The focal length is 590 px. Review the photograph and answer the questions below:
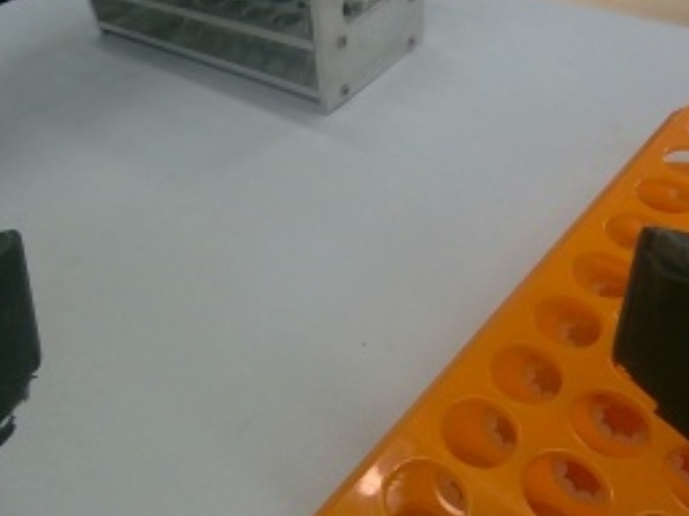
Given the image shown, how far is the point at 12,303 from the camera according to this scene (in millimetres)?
76

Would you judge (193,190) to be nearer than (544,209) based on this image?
No

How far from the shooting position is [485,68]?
368 millimetres

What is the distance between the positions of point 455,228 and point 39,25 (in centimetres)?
42.0

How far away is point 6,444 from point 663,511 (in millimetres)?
209

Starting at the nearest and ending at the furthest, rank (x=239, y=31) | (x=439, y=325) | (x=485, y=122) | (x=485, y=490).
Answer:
(x=485, y=490) → (x=439, y=325) → (x=485, y=122) → (x=239, y=31)

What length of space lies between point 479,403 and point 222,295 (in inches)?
5.20

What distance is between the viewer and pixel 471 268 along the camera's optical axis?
0.254 metres

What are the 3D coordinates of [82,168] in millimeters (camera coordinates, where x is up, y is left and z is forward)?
(52, 153, 328)

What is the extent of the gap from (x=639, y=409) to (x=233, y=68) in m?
0.315

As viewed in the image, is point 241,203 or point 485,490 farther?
point 241,203

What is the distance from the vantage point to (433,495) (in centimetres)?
14.4

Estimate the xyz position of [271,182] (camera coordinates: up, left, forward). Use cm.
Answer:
(4.0, 3.9, 30.6)

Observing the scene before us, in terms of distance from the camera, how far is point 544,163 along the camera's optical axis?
299 millimetres

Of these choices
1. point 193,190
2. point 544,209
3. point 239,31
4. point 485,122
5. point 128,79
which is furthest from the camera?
point 128,79

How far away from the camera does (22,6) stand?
20.19 inches

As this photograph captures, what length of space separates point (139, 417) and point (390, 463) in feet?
0.364

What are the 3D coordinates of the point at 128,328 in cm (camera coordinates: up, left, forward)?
(-3.0, 9.3, 24.3)

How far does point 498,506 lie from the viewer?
0.452ft

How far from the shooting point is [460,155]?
309 mm

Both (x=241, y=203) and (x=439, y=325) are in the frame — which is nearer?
(x=439, y=325)

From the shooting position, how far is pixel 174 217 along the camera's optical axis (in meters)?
0.292
